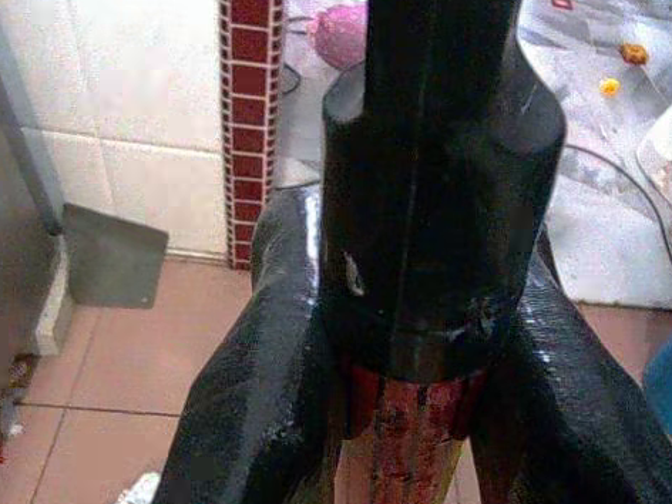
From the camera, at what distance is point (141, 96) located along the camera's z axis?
0.777 meters

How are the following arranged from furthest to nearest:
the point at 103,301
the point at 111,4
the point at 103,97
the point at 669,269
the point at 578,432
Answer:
1. the point at 669,269
2. the point at 103,301
3. the point at 103,97
4. the point at 111,4
5. the point at 578,432

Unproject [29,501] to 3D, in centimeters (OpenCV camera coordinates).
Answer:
(-39.7, 32.3, 77.8)

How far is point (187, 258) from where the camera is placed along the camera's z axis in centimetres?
102.9

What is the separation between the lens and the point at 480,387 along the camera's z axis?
7.2 cm

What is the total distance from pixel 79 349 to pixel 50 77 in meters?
0.404

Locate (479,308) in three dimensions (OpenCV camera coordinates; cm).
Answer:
(1.5, 0.6, 6.1)

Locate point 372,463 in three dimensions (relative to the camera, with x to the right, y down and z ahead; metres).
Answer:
(0.005, 0.030, 0.085)

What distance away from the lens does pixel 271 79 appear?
0.729 meters

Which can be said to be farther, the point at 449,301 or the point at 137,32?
the point at 137,32

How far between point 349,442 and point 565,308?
3.5 centimetres

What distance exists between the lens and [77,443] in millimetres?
826

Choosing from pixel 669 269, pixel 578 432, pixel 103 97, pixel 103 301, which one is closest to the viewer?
pixel 578 432

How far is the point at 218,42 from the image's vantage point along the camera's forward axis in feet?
2.283

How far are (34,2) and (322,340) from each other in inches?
30.35

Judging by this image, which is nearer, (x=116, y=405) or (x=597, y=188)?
(x=116, y=405)

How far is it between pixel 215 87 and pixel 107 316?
0.422 metres

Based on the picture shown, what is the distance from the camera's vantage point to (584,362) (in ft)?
0.203

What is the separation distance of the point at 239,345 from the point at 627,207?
1369mm

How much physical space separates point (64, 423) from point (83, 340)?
0.422ft

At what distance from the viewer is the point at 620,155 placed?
4.514 ft

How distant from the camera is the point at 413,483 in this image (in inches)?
3.47

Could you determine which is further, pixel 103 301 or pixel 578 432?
pixel 103 301
